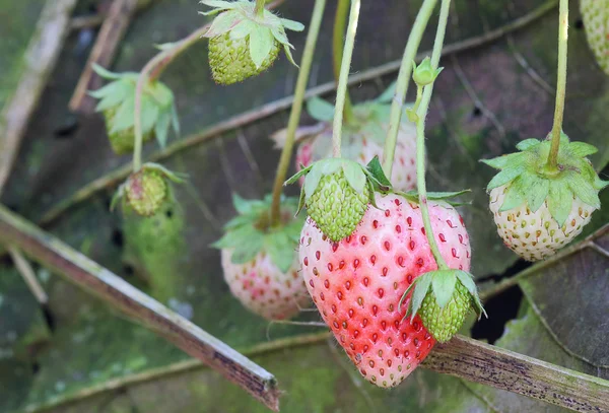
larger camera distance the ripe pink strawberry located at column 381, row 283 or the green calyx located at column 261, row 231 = The green calyx
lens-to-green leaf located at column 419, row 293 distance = 27.3 centimetres
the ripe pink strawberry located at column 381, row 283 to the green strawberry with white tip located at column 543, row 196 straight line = 3.9 centimetres
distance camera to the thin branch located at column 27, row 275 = 41.1 centimetres
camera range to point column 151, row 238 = 39.4 centimetres
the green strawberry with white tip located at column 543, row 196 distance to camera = 28.4 centimetres
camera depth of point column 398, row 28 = 37.5 centimetres
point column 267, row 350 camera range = 36.3 centimetres
